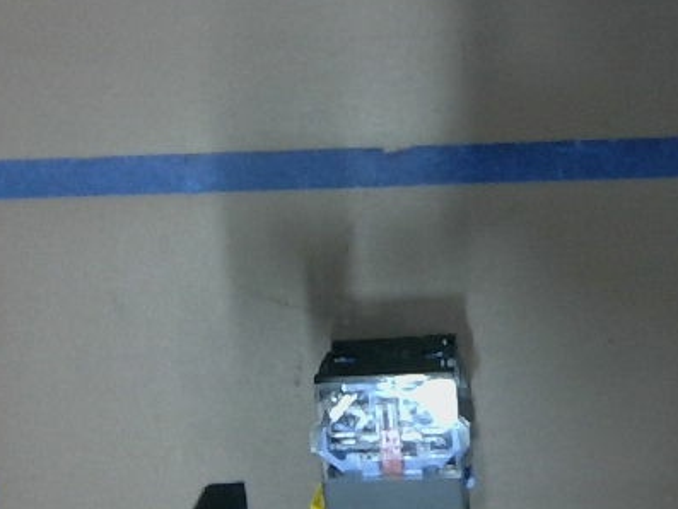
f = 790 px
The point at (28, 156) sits 20.7 cm from the camera.
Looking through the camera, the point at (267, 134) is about 19.8 cm away.
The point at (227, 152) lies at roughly 20.0 cm from the camera.
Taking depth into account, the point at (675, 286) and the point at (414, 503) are 8.3 cm apart.
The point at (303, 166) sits 19.8 cm from the camera.
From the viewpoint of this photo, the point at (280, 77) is 19.4 cm away.
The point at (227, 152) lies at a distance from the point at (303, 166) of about 1.9 cm.
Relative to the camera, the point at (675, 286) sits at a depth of 19.1 cm.
